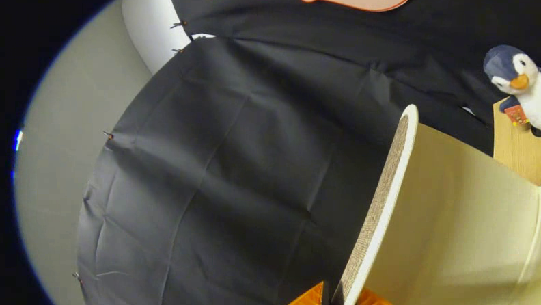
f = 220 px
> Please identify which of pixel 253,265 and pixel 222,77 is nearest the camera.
pixel 253,265
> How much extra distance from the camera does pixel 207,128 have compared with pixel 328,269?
290 millimetres
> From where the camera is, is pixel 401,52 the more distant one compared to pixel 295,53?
no
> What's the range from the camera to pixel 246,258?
613 millimetres
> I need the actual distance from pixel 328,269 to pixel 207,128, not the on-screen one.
701 millimetres
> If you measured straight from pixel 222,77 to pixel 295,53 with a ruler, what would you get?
332 millimetres
